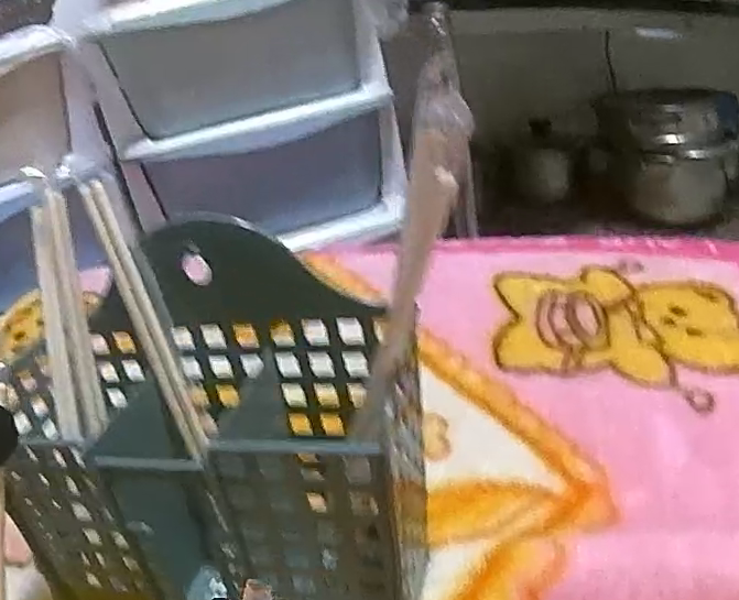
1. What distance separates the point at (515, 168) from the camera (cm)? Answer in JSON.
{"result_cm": 113.3}
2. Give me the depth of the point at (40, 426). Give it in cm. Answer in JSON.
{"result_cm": 27.5}
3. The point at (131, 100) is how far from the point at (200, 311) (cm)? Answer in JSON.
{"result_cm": 58.1}
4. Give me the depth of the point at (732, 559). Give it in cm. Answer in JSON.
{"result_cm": 25.0}
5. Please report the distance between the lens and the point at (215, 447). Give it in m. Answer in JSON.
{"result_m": 0.210}
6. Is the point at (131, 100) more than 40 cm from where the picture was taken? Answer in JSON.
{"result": true}
